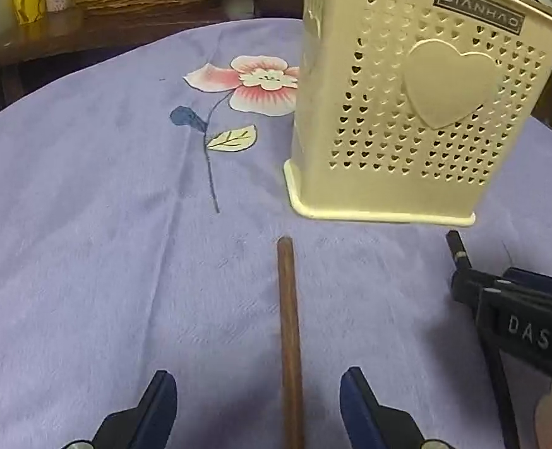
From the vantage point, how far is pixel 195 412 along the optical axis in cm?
13.6

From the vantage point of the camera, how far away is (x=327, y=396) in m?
0.148

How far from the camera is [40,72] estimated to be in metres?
0.684

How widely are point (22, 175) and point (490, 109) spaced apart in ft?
1.006

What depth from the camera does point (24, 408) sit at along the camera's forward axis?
0.122 metres

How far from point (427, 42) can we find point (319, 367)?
0.157 metres

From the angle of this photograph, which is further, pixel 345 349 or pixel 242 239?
pixel 242 239

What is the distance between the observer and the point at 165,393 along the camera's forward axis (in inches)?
3.99

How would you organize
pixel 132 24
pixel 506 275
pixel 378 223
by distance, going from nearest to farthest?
pixel 506 275, pixel 378 223, pixel 132 24

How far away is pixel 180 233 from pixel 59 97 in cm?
24.8

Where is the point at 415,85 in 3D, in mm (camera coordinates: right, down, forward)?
(68, -70, 175)

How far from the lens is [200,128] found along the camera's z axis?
294 mm

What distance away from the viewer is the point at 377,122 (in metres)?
0.193

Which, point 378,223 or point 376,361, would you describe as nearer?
point 376,361

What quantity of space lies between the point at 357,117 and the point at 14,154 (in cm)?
25.9

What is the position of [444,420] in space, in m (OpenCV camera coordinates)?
(0.076, 0.083, 0.142)

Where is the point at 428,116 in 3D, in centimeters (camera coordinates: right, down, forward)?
(8.0, -5.8, 18.8)

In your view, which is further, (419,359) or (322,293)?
(322,293)

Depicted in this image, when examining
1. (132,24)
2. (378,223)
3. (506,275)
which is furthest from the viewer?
(132,24)

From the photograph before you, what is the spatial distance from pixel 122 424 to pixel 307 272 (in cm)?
13.0

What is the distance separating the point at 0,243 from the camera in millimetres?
188

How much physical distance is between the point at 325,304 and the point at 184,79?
28.5 centimetres

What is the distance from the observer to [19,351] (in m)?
0.142
